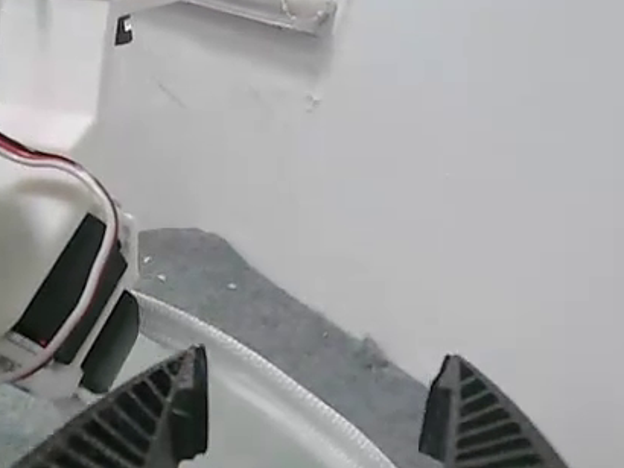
* **pixel (x=568, y=46) compared to pixel (x=378, y=20), nearer:** pixel (x=568, y=46)
* **pixel (x=384, y=263) compared to pixel (x=23, y=47), nearer:** pixel (x=23, y=47)
* **pixel (x=466, y=116) compared to pixel (x=98, y=78), nearer:** pixel (x=98, y=78)
